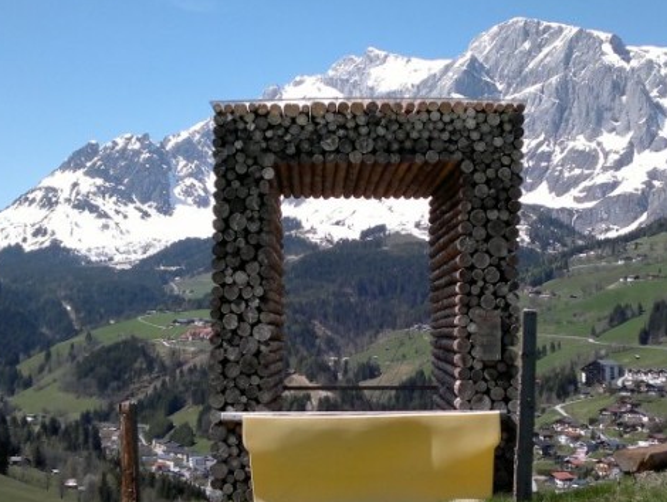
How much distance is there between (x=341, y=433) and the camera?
1254cm

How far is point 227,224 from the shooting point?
53.0 feet

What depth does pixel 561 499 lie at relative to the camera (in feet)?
40.3

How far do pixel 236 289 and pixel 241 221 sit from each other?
1.20 metres

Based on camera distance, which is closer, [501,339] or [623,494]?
[623,494]

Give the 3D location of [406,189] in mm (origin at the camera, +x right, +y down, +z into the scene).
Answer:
(1597, -1347, 19790)

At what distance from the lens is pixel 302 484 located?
497 inches

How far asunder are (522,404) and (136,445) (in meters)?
5.38

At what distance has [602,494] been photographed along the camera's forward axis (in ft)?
40.3

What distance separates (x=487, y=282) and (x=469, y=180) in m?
1.86

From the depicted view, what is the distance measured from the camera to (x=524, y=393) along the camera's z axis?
41.3ft

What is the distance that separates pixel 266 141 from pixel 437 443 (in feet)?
21.0

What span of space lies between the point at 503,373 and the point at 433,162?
156 inches

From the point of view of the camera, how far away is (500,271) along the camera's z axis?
1610cm

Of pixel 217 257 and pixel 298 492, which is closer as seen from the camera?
pixel 298 492

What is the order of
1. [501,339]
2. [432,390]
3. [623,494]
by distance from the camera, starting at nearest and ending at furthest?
[623,494], [501,339], [432,390]

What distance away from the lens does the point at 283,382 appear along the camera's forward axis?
1809 cm

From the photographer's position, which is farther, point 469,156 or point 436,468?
point 469,156

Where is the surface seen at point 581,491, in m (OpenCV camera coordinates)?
(3.51, 3.41, 12.61)

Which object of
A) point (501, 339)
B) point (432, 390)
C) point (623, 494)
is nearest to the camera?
point (623, 494)

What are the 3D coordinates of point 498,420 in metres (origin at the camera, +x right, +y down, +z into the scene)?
(2.37, 2.43, 12.81)

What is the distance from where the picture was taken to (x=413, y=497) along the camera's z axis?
1261 centimetres

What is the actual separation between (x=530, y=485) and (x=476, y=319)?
4.07 m
